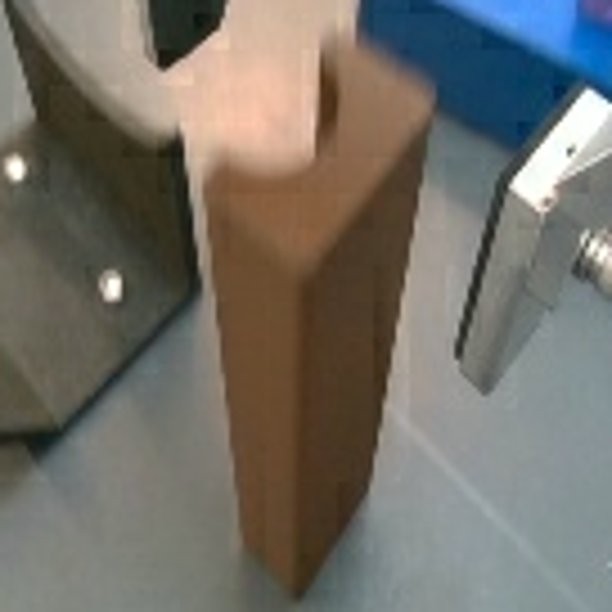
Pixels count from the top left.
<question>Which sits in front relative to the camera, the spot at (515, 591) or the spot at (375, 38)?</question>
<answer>spot at (515, 591)</answer>
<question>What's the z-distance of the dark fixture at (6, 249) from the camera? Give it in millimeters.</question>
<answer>316</answer>
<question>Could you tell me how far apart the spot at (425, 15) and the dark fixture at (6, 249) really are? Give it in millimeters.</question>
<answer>214</answer>
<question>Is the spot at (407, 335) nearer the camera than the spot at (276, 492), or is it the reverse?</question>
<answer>spot at (276, 492)</answer>
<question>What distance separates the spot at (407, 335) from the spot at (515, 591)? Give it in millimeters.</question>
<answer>90</answer>
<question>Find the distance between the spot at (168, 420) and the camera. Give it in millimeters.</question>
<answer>288</answer>
